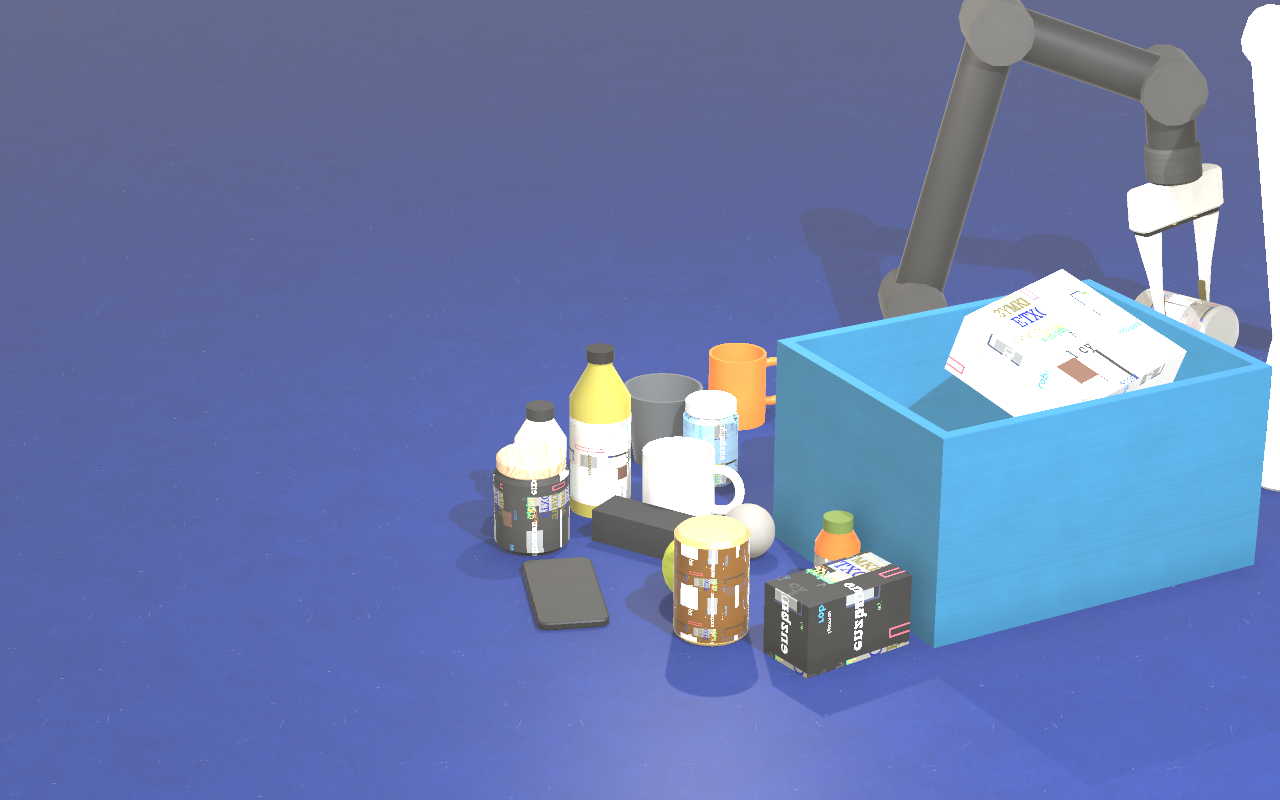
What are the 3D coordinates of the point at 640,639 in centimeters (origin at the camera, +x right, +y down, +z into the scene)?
(0.0, 23.4, 271.7)

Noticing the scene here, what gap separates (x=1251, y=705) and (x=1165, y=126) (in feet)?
2.776

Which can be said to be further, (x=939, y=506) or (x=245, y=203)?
(x=245, y=203)

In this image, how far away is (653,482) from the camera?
115.60 inches

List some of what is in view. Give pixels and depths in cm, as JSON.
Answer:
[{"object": "box", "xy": [1058, 348], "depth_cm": 278.4}]

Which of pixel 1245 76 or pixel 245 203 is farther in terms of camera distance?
pixel 1245 76

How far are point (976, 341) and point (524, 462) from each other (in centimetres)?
47.9

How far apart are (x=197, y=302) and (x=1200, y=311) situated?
4.201 feet

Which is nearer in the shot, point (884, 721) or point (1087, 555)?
point (884, 721)

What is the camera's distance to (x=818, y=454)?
2.830 meters

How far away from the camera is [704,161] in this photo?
13.777 ft

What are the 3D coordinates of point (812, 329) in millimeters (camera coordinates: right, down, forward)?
(218, -89, 3525)

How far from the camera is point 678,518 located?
289.8 cm

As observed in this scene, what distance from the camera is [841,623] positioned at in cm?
264.5

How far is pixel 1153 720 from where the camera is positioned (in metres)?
2.567

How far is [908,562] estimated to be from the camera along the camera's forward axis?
271.4 centimetres

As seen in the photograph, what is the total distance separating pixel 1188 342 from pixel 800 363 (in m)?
0.411

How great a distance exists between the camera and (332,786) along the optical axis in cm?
245.0
